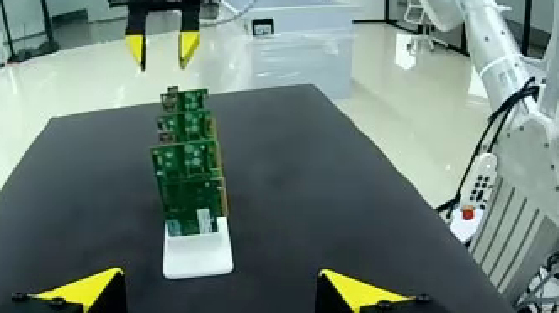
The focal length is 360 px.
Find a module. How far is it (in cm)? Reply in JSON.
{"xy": [187, 167], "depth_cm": 35.1}
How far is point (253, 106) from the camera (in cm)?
80.8
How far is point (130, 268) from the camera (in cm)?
39.3
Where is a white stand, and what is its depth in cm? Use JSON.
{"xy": [202, 254], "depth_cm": 40.1}
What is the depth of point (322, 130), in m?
0.678
